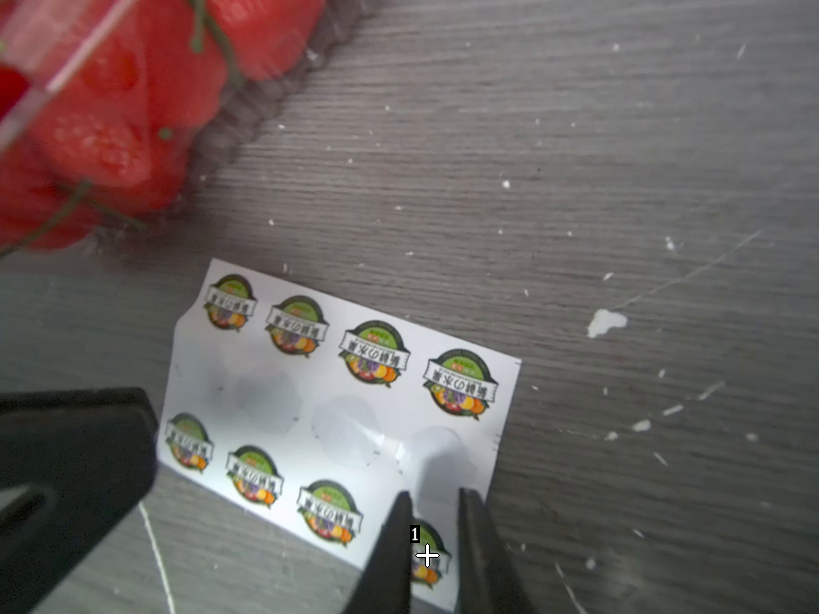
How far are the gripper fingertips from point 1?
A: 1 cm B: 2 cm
B
